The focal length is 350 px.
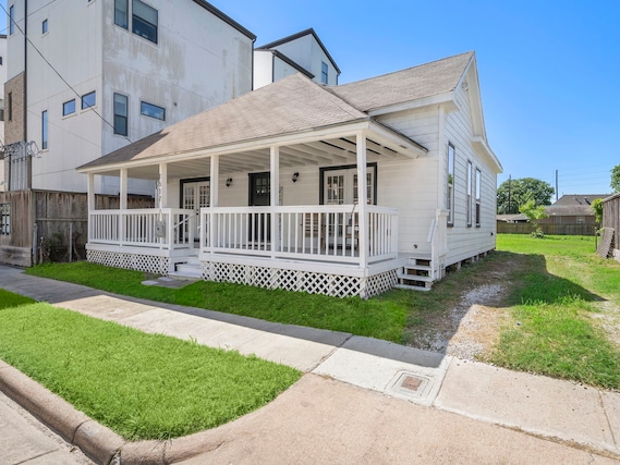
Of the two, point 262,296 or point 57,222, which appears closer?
point 262,296

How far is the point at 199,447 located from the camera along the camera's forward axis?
2.43 meters

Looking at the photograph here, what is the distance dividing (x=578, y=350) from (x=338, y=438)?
3.21 metres

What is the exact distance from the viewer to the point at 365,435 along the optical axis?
2.59 metres

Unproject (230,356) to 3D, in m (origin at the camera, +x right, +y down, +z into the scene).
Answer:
(-0.89, 1.38, 3.91)

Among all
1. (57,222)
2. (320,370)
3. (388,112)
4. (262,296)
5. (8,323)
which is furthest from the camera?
(57,222)

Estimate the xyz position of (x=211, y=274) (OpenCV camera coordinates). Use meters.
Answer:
(-2.27, 0.98, 8.10)

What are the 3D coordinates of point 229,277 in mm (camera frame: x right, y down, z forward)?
(-1805, 996, 7845)

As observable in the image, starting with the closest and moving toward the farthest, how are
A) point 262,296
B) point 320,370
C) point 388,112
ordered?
point 320,370 < point 262,296 < point 388,112

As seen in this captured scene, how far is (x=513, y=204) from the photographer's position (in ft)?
255

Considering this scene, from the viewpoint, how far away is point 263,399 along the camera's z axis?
9.92 ft

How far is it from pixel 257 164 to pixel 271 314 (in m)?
5.32

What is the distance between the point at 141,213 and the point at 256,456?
8863mm

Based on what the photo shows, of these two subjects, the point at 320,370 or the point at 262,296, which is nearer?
the point at 320,370

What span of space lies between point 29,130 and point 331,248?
1582 cm

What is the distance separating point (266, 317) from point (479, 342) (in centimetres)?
310

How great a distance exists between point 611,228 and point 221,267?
13.9 m

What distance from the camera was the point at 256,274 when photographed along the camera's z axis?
24.4ft

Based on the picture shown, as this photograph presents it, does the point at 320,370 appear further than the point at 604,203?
No

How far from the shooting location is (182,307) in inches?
249

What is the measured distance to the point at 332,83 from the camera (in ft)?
81.0

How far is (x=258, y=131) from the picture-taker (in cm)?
721

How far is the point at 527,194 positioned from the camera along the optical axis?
3147 inches
